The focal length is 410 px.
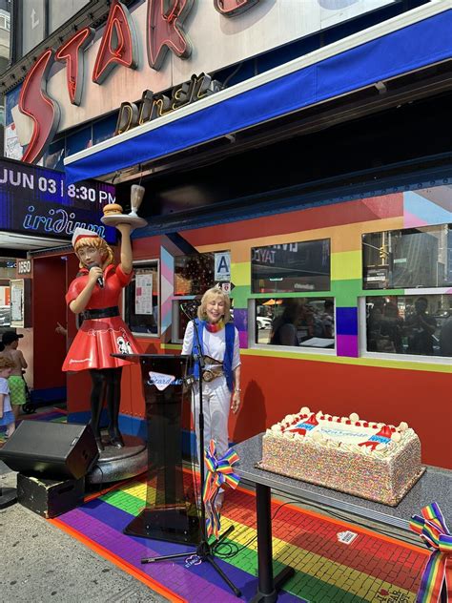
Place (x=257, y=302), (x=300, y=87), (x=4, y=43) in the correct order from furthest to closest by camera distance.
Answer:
(x=4, y=43)
(x=257, y=302)
(x=300, y=87)

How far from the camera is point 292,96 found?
2637mm

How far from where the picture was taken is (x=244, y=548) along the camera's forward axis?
2939 mm

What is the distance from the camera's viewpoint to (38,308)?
697 cm

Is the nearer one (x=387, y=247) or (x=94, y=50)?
(x=387, y=247)

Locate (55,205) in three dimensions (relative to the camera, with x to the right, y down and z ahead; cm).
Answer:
(-171, -96, 415)

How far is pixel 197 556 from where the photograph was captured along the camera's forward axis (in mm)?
2822

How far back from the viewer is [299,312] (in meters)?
3.94

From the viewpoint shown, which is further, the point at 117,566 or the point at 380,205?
the point at 380,205

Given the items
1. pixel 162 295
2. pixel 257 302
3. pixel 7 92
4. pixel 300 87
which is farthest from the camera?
pixel 7 92

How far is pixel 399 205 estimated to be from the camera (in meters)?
3.26

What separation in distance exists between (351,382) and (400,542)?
47.1 inches

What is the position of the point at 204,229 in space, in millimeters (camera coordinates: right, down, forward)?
(-239, -803, 4602)

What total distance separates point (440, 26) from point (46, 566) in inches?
159

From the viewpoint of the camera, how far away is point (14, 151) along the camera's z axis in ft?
25.1

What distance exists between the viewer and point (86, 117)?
20.2 feet

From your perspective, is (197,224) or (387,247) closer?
(387,247)

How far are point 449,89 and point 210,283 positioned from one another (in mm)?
2753

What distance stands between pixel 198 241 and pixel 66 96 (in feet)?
12.5

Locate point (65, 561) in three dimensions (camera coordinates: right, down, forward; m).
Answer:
(-1.10, 1.78, 2.83)

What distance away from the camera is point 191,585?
8.40 ft

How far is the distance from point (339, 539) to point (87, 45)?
22.7 ft

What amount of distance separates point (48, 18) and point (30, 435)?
23.5 ft
